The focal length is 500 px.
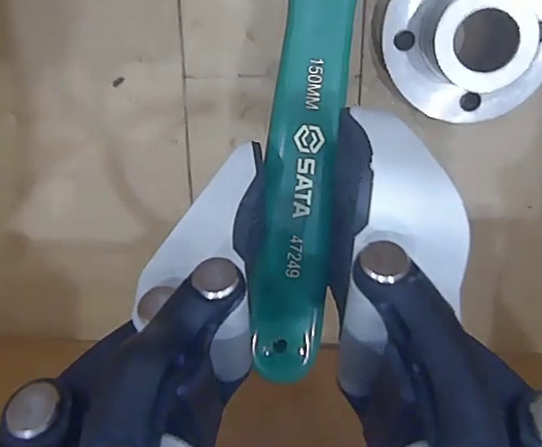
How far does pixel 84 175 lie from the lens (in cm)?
18.8

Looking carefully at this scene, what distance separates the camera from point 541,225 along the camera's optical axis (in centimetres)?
17.5

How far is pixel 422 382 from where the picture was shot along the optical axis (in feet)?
0.240

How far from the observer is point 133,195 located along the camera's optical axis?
7.46 inches

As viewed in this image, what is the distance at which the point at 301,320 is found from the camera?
12.3 centimetres

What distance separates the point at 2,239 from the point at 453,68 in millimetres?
179

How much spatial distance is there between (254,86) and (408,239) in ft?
0.308

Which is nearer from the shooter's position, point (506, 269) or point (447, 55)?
point (447, 55)

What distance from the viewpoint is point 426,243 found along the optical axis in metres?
0.093

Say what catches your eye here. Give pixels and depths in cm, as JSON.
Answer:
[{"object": "wrench", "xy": [312, 70], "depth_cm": 11.6}]

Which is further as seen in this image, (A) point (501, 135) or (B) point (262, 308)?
(A) point (501, 135)

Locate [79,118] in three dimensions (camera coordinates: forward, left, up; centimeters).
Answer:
(17.9, 6.9, 3.8)

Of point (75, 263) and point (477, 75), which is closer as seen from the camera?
point (477, 75)

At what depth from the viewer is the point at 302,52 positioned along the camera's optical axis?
0.115 m

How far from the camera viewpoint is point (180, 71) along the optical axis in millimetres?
168

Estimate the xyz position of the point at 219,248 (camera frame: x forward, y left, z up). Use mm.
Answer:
(100, 10, -5)

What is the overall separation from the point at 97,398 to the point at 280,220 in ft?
0.196

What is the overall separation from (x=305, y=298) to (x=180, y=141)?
0.274 ft
